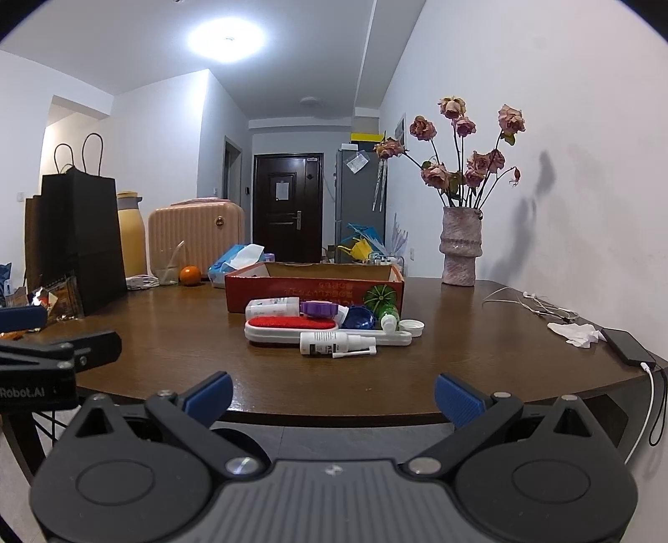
What's the depth to the purple ridged cap @ (320, 308) (meters)? Answer in JSON.
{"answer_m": 0.44}
Which one is less deep in the scene, the green bottle @ (386, 312) or pixel (254, 98)? Answer in JSON.
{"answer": "green bottle @ (386, 312)"}
From this vantage point, how far off is the long white plastic lint brush @ (292, 328) (meters)? Answer in JSON.
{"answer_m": 0.42}
What's the camera depth reading for the open red cardboard box @ (313, 288) (meters)? Answer in JSON.
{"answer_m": 0.55}
